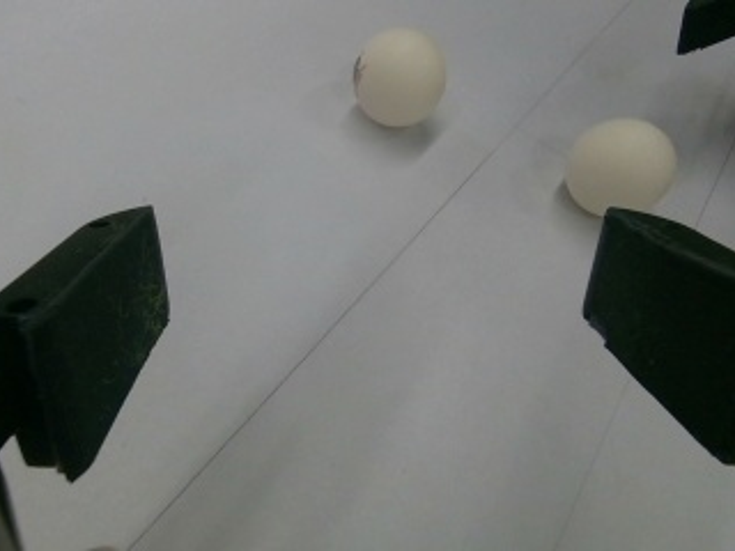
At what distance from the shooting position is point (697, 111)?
0.285 m

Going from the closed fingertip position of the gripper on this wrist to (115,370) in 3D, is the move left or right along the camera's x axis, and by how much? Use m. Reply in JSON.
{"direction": "left", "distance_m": 0.040}

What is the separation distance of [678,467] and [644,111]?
193 millimetres

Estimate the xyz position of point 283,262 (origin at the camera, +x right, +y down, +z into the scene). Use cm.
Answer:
(-3.1, -0.5, 18.0)

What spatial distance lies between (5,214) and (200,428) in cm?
10.5

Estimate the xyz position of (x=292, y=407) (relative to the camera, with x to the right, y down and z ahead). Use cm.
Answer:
(-2.3, 4.1, 15.2)

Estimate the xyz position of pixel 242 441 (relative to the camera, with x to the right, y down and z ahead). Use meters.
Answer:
(-0.037, 0.049, 0.144)

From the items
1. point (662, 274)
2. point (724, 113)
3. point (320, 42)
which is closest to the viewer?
point (662, 274)

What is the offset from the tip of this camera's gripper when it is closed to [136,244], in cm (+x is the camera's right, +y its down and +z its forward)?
(-3.9, -0.1, -2.4)

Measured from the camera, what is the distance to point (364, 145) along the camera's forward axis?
22.0 centimetres

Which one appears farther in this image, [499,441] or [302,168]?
[302,168]

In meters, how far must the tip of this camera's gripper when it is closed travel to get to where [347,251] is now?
0.080

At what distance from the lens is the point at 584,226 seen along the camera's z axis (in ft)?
0.717

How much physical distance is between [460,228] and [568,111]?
0.359 feet

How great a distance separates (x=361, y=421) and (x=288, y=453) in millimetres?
24

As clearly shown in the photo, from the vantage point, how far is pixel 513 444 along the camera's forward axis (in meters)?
0.160

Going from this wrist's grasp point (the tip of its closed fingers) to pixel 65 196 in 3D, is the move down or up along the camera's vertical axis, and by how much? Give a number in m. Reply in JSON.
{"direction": "up", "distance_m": 0.024}

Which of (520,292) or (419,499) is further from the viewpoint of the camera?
(520,292)

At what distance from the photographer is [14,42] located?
0.213m

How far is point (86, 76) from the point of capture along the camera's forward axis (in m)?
0.210

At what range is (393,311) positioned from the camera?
0.177m

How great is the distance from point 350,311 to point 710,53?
1.013ft

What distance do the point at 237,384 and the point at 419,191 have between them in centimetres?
11.0

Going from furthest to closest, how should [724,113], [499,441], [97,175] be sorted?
[724,113], [97,175], [499,441]

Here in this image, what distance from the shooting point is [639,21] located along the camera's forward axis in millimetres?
330

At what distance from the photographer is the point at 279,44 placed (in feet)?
0.810

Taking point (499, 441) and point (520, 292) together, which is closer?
point (499, 441)
